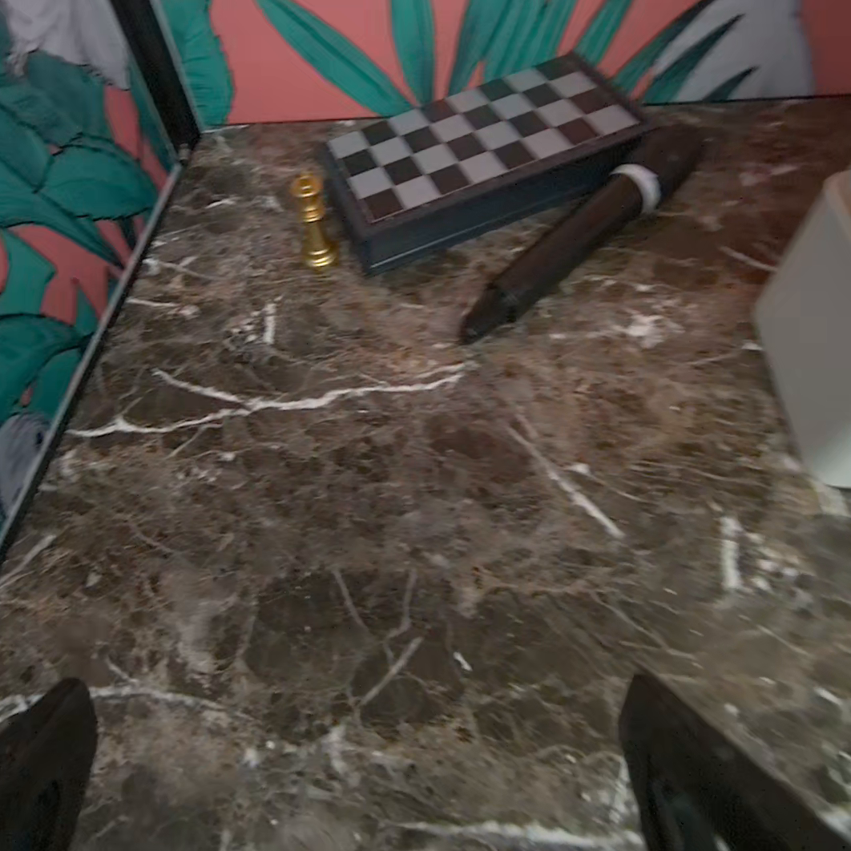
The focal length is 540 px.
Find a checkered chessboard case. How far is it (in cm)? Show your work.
Pixel: (447, 171)
Opposite edges: (337, 212), (627, 101)
Size in pixels = √((627 − 337)² + (212 − 101)²) = 311 px
Actual size ≈ 25.0 cm
Distance from the camera = focal length × actual size ÷ size in pixels = 540 × 25.0 ÷ 311 = 43.4 cm
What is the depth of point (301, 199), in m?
0.39
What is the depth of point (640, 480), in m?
0.31
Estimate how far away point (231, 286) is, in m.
0.45
